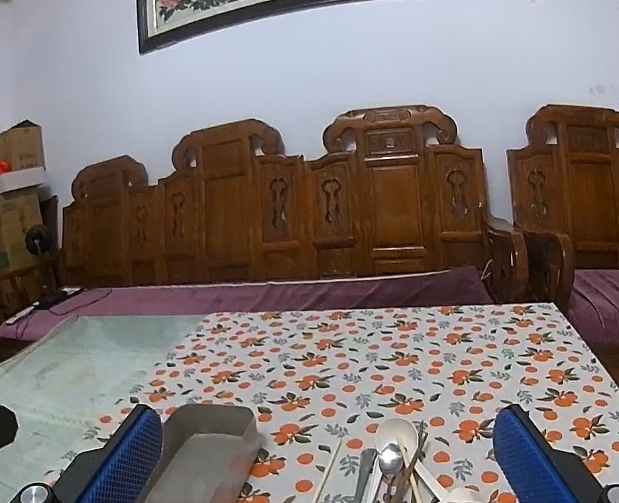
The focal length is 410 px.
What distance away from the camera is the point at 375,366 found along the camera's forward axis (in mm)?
679

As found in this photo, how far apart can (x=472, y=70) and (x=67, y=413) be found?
1.70m

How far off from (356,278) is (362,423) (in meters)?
1.01

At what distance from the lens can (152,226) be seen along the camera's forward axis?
6.028 ft

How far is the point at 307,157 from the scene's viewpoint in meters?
1.67

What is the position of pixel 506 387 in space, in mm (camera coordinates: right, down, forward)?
(304, 204, 552)

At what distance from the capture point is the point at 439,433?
18.92 inches

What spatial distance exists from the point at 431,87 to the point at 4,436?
1656 mm

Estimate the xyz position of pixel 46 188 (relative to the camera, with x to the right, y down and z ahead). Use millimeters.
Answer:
(-1591, -424, 2093)

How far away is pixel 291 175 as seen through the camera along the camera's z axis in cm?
165.3

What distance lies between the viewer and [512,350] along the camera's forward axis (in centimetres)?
65.4

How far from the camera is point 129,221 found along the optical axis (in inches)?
73.79

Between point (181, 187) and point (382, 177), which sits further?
point (181, 187)

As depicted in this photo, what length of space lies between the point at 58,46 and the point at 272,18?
1369 mm

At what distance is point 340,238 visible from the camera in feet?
5.23

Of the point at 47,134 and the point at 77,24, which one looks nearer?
the point at 77,24

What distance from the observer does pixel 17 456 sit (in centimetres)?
48.7

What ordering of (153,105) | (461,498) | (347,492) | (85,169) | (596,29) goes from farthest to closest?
(85,169)
(153,105)
(596,29)
(347,492)
(461,498)

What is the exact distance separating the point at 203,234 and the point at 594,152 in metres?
1.68

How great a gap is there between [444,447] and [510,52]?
5.034ft

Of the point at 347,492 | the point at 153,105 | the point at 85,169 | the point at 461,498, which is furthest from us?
the point at 85,169

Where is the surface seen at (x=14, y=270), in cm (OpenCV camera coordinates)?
(-149.2, 5.0, 166.8)

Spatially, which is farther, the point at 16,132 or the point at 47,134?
the point at 47,134
